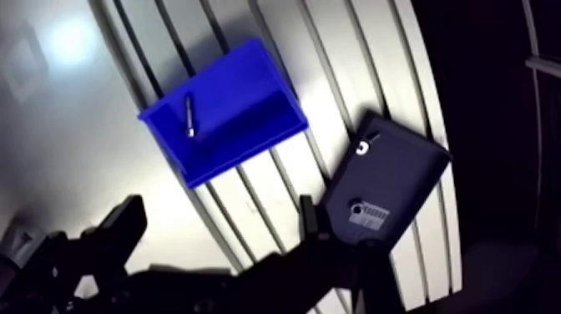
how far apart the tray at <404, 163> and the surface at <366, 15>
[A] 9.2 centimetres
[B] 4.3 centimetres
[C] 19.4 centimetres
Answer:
C
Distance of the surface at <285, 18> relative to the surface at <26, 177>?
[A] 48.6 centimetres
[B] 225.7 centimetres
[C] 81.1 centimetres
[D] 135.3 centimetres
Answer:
A
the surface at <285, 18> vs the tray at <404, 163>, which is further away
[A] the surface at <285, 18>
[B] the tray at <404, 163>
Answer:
B
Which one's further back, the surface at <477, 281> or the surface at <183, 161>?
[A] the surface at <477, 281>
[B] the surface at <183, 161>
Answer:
A
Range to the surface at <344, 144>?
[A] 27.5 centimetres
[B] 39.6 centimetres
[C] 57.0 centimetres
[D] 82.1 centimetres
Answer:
B
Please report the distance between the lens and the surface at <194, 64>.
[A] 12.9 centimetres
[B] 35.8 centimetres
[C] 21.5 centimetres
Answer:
B
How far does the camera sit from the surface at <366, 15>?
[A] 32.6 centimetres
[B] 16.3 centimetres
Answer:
A
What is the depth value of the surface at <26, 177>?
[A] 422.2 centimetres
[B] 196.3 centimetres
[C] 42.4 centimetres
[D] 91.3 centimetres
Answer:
C
